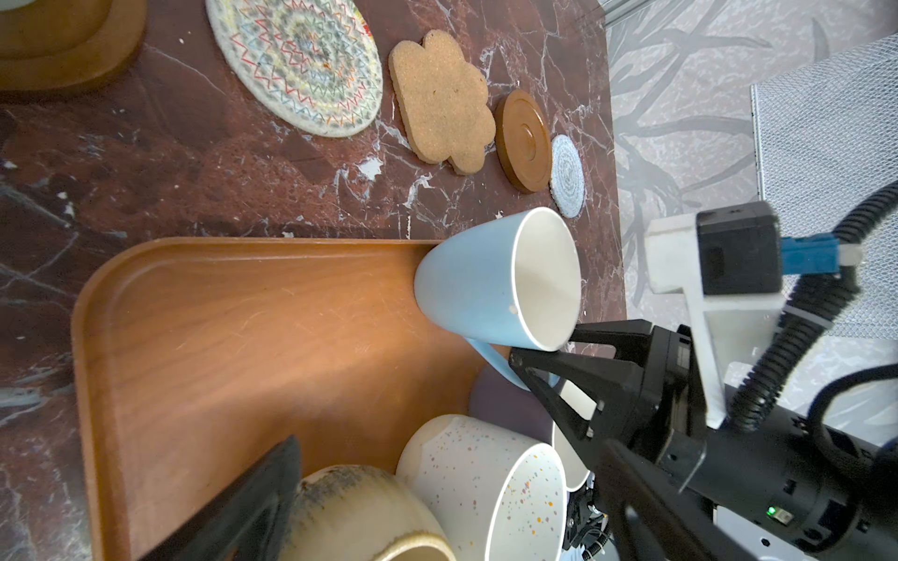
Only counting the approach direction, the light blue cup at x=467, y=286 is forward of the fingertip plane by 10.8 cm.
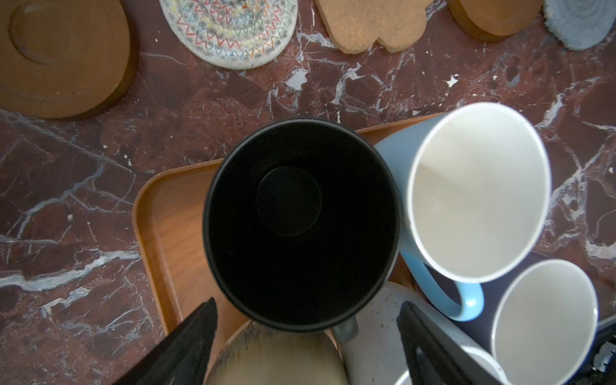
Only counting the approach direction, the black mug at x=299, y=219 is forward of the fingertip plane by 9.6 cm.
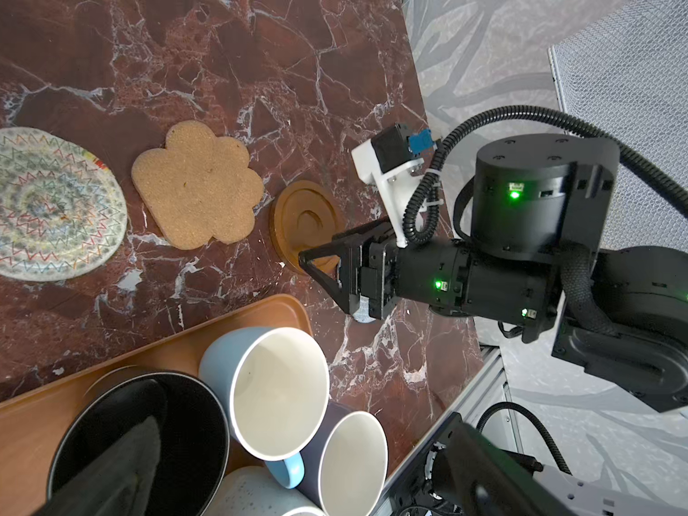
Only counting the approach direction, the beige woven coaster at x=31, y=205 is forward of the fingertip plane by 15.6 cm.
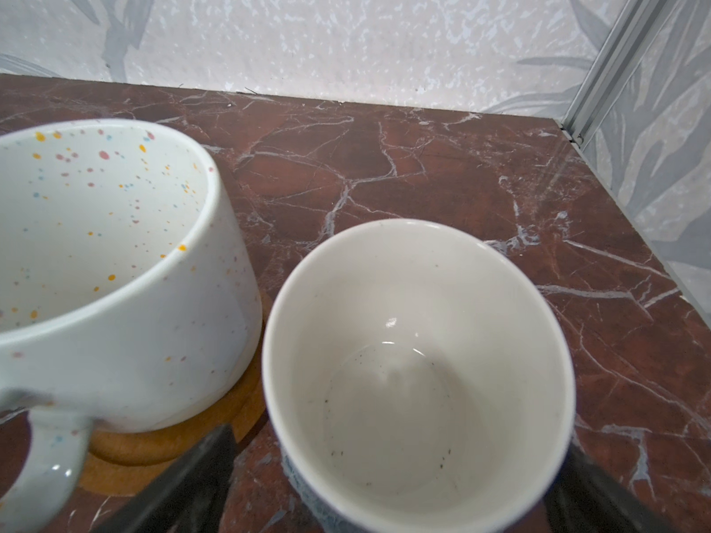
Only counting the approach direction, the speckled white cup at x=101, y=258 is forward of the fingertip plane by 6.9 cm.
